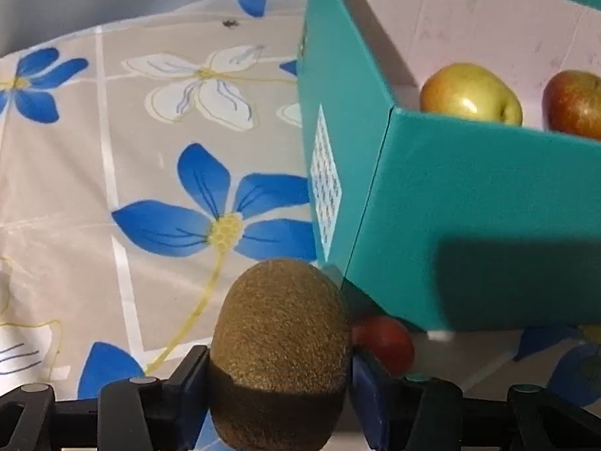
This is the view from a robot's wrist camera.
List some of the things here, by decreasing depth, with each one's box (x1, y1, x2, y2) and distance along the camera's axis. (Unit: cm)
- apple: [419, 63, 523, 126], 25.1 cm
- red tomato: [352, 315, 415, 377], 18.1 cm

